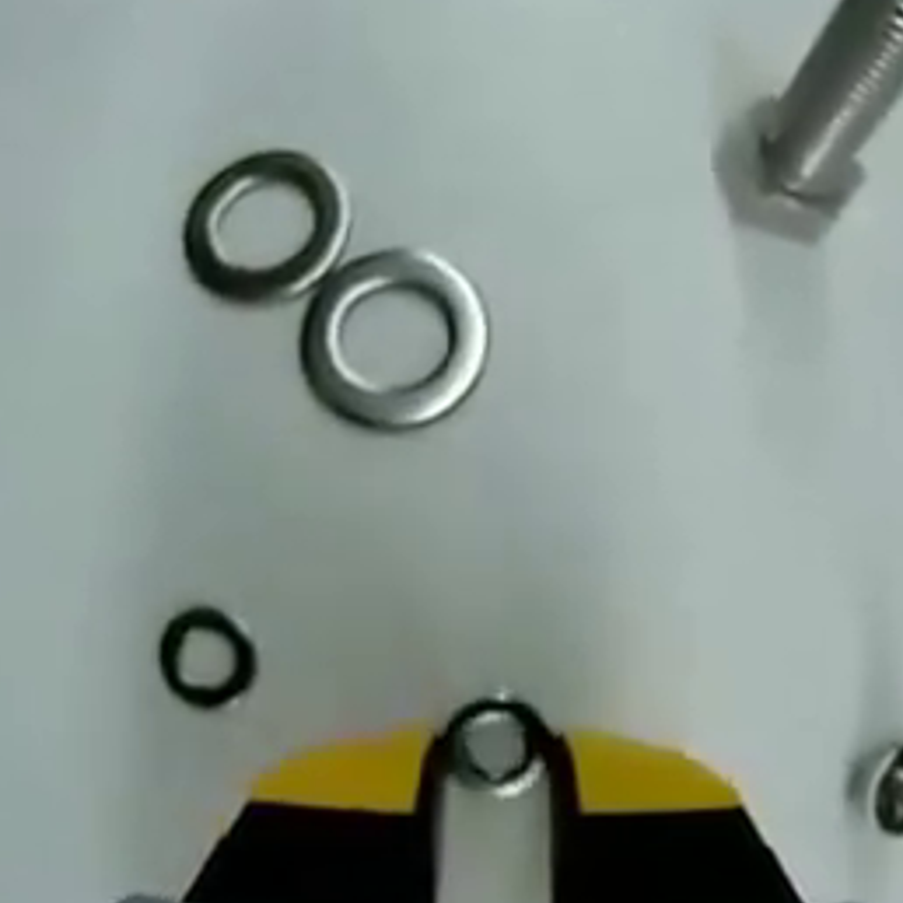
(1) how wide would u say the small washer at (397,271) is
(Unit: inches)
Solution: 1.3 inches.
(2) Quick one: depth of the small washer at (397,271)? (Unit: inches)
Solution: 5.5 inches.
